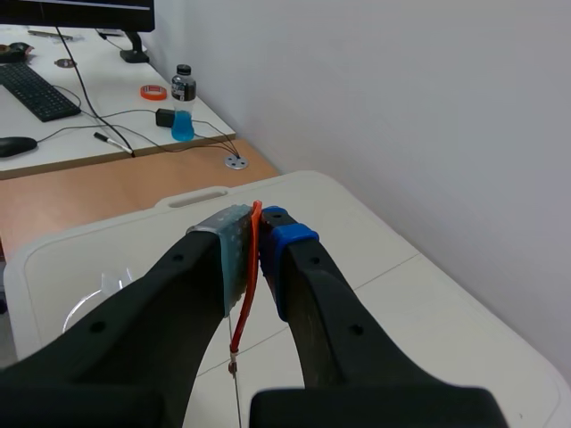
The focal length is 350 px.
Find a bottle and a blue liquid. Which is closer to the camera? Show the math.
Bottle: at (183, 88), depth ~ 97.1 cm
Blue liquid: at (181, 131), depth ~ 106.9 cm
Depths: 97.1 < 106.9
Answer: bottle
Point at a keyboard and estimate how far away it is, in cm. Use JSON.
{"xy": [24, 84], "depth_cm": 110.6}
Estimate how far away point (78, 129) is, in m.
1.003
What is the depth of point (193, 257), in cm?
8.9
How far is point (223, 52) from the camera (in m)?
1.120
